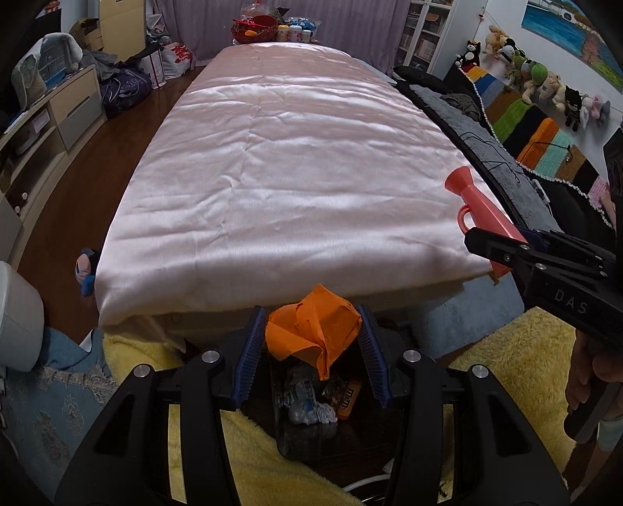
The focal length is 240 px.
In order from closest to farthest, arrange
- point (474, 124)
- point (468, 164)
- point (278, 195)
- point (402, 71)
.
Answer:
point (278, 195)
point (468, 164)
point (474, 124)
point (402, 71)

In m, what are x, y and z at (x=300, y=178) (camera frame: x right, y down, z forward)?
(-0.012, -0.078, 0.249)

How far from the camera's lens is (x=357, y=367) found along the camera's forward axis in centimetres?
48.0

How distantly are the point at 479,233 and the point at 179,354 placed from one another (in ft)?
1.544

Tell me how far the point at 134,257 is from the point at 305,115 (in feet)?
1.019

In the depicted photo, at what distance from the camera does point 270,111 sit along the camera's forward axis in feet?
1.082

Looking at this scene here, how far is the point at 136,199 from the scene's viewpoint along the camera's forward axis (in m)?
0.202

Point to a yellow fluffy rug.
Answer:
(506, 350)

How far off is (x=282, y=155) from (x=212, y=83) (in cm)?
32.6

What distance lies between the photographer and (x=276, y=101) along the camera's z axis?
1.167 feet

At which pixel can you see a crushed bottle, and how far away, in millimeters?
(307, 405), 425 millimeters

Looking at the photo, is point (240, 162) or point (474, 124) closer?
point (240, 162)

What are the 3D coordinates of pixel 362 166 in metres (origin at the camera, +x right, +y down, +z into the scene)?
(0.062, -0.104, 0.279)

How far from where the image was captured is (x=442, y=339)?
1.858ft

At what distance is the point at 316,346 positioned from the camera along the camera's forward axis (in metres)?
0.104

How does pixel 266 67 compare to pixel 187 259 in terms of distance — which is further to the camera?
pixel 266 67

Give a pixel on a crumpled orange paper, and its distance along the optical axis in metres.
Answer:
(311, 331), 0.111 metres

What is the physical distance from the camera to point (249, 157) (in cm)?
25.7

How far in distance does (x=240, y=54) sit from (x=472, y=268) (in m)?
0.900

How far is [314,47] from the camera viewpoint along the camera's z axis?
28.66 inches

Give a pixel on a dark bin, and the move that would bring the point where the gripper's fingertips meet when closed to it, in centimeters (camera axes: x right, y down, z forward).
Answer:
[311,424], offset (-0.1, 32.5, 27.2)
